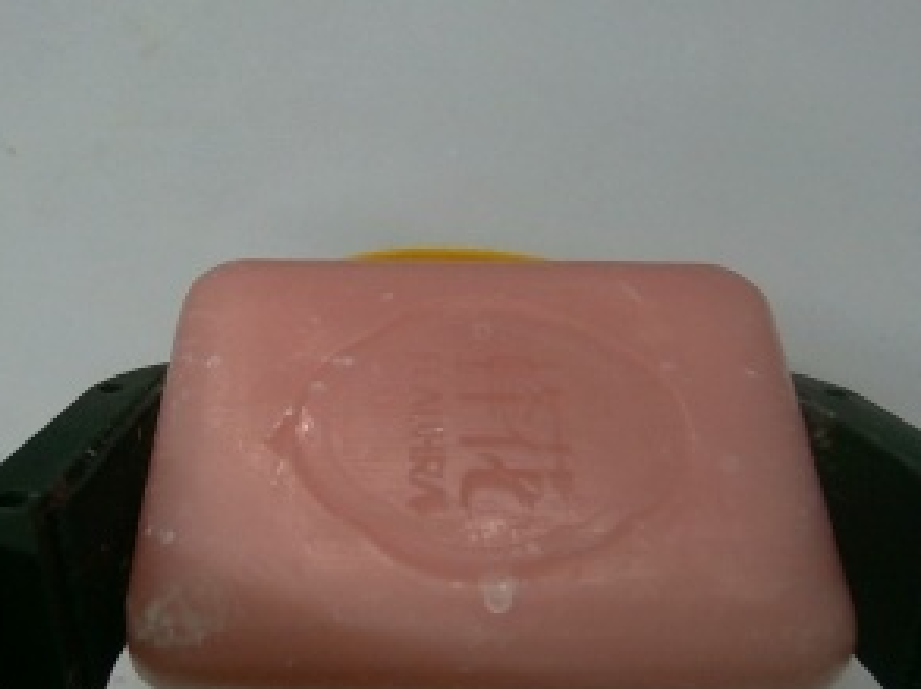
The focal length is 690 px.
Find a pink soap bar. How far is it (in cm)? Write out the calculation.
Pixel: (485, 498)
Edge pixels: (150, 473), (817, 481)
Span in the image = √((817 - 150)² + (481 - 473)²) = 667 px
True span ≈ 7.3 cm
Depth = focal length × true span / span in the image = 690 × 7.3 / 667 = 7.6 cm
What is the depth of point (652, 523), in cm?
7.0
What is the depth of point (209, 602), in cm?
6.7
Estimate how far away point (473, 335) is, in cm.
8.0
